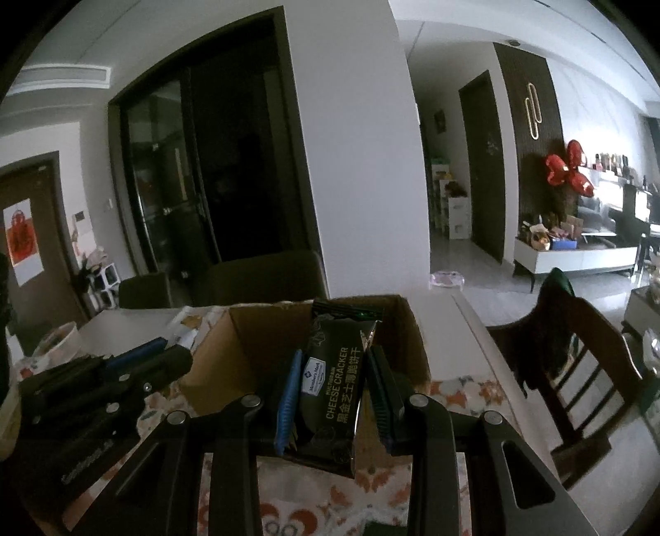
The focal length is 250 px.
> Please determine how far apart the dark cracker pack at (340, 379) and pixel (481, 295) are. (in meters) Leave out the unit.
2.155
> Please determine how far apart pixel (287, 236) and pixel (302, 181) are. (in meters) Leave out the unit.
0.402
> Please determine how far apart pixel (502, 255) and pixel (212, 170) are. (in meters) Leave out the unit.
2.791
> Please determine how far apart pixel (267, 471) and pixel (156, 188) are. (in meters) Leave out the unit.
1.949
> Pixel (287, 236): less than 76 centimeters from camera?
No
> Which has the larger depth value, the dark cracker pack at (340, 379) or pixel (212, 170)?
pixel (212, 170)
